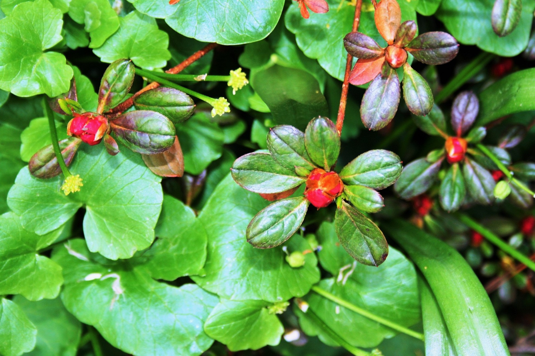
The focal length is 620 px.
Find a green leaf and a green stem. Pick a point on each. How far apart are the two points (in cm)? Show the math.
Green leaf: at (97, 201), depth ≈ 20.8 cm
Green stem: at (367, 313), depth ≈ 22.3 cm
Gap across the image ≈ 10.1 cm
Depth gap = 22.3 - 20.8 = 1.5 cm
Total distance = √(gap across the image² + depth gap²) = √(10.1² + 1.5²) = 10.2 cm
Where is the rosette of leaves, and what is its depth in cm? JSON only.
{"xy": [303, 168], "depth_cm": 18.6}
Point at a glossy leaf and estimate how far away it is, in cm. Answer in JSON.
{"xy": [244, 325], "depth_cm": 21.8}
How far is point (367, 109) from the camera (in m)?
0.19
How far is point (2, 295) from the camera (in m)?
0.21
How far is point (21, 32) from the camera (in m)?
0.20
